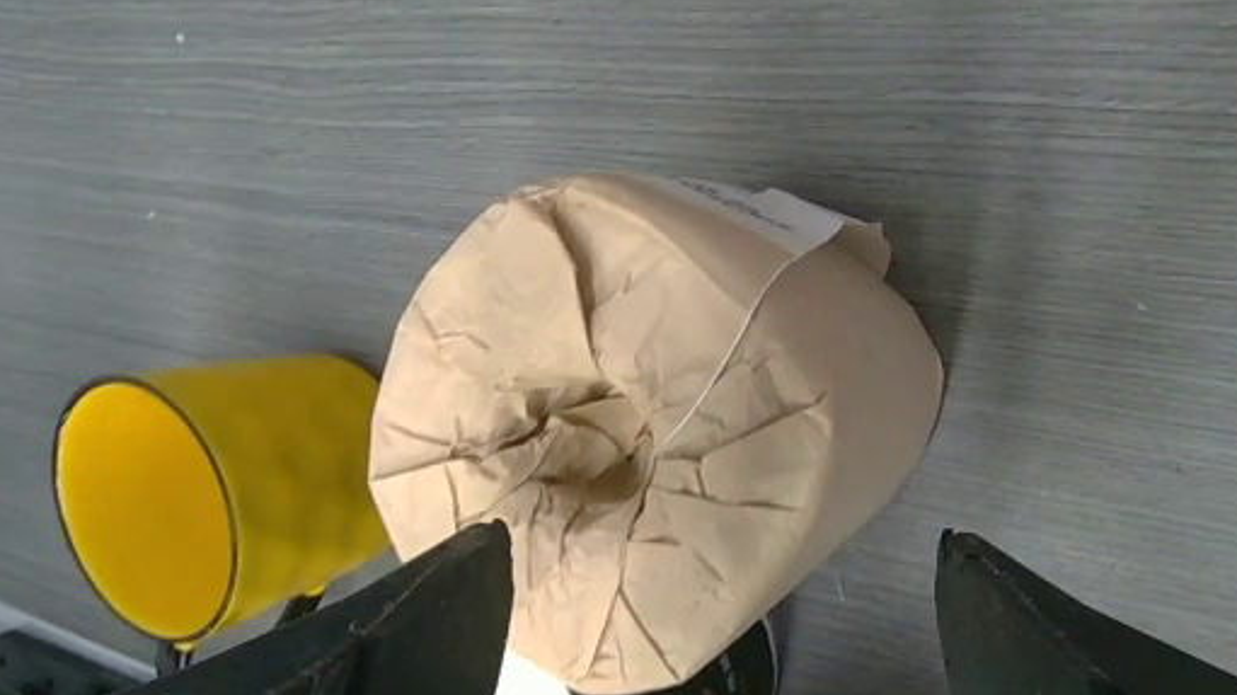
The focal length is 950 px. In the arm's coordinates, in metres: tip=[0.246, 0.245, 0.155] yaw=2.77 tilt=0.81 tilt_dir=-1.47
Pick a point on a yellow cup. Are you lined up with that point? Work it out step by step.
Yellow cup: pixel (168, 524)
Going straight down, the gripper lands at: (789, 516)
Offset right in the image ≈ -0.261 m
Offset up in the image ≈ -0.045 m
Image right, in the arm's axes = (cos(yaw), sin(yaw)) = (cos(2.77), sin(2.77)) = (-0.932, 0.363)
Image up, in the arm's axes = (-sin(yaw), cos(yaw)) = (-0.363, -0.932)
Move = offset right × image right + offset up × image up = -0.261 × (-0.932, 0.363) + (-0.045) × (-0.363, -0.932) = (0.260, -0.053) m
New position = tip + move = (0.246, 0.245) + (0.260, -0.053) = (0.506, 0.192) m
Distance to move = √(0.260² + (-0.053)²) = 0.265 m
Lined up (within 0.02 m)? 0.265 ≥ 0.02, so no
